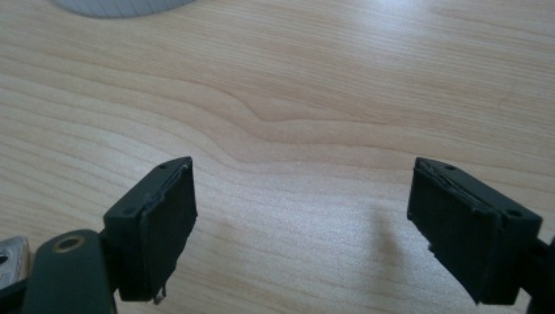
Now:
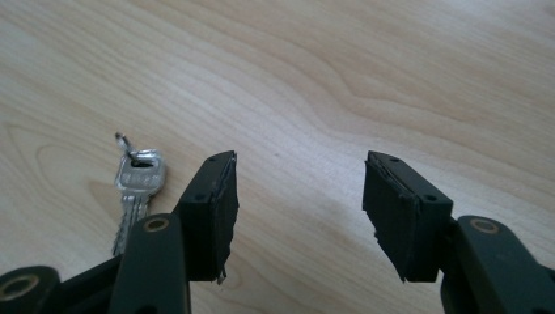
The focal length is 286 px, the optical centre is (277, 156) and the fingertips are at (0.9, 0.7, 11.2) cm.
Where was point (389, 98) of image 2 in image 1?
[302, 117]
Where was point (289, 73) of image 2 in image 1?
[188, 113]
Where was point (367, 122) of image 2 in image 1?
[282, 146]
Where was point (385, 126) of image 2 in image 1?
[303, 147]
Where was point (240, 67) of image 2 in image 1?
[130, 116]
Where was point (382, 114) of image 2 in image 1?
[298, 135]
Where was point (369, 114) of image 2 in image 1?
[283, 137]
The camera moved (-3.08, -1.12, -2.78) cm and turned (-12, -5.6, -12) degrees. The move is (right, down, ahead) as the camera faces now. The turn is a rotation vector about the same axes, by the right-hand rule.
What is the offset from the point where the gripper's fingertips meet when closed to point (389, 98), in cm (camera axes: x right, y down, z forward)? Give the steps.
In image 1: (302, 117)
Lens distortion: small
With the camera's turn undone = (302, 117) rotated by (12, 5.6, 12) degrees = (347, 62)
Shift in x = 347 - 389 = -42 px
Pixels from centre = 347 - 277 = 70 px
Depth = (focal length * move right - pixels from centre * move ahead) / shift = (286 * (-3.08) - 70 * (-2.78)) / (-42) = (-880.88 - (-194.6)) / (-42) = -686.28 / (-42) = 16.3 cm
Right of the camera = (x - centre x) * depth / focal length = (389 - 277) * 16.3 / 286 = 6.4 cm
Down from the camera = (y - centre y) * depth / focal length = (98 - 156) * 16.3 / 286 = -3.3 cm
Offset = (right, down, depth) - fingertips = (6.4, -3.3, 16.3) - (0.9, 0.7, 11.2) = (5.5, -4.0, 5.1) cm
Between the fingers? no
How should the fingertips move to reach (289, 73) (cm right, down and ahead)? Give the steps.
In image 1: (188, 113)
Lens distortion: small
With the camera's turn undone = (188, 113) rotated by (12, 5.6, 12) degrees = (231, 35)
Shift in x = 231 - 289 = -58 px
Pixels from centre = 231 - 277 = -46 px
Depth = (focal length * move right - pixels from centre * move ahead) / shift = (286 * (-3.08) - (-46) * (-2.78)) / (-58) = (-880.88 - 127.88) / (-58) = -1008.76 / (-58) = 17.4 cm
Right of the camera = (x - centre x) * depth / focal length = (289 - 277) * 17.4 / 286 = 0.7 cm
Down from the camera = (y - centre y) * depth / focal length = (73 - 156) * 17.4 / 286 = -5.0 cm
Offset = (right, down, depth) - fingertips = (0.7, -5.0, 17.4) - (0.9, 0.7, 11.2) = (-0.2, -5.7, 6.2) cm
Between the fingers? no
